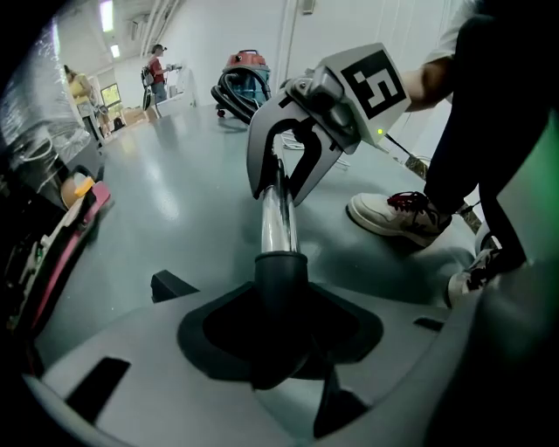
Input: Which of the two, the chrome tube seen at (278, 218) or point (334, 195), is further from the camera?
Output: point (334, 195)
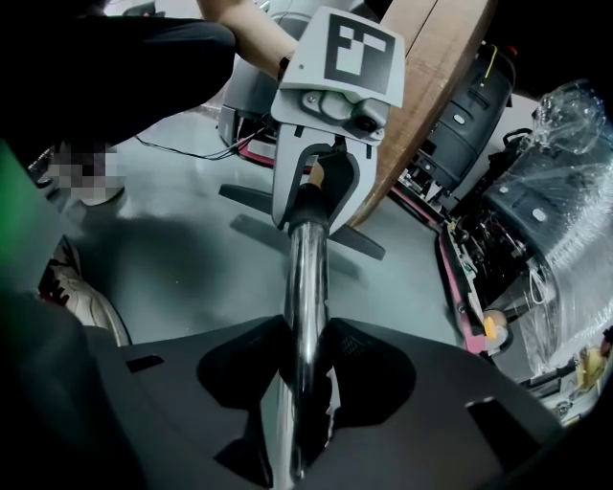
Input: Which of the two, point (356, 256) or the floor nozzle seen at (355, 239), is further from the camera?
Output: point (356, 256)
